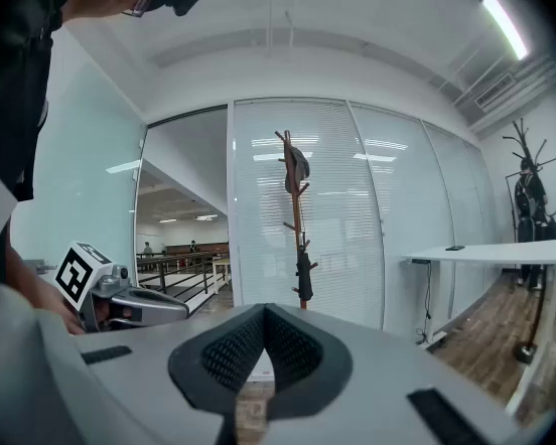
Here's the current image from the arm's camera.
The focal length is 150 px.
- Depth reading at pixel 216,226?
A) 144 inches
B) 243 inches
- A) 144 inches
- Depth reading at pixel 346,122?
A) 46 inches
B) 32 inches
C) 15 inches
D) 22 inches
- A) 46 inches
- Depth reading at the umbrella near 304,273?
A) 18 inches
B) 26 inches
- B) 26 inches
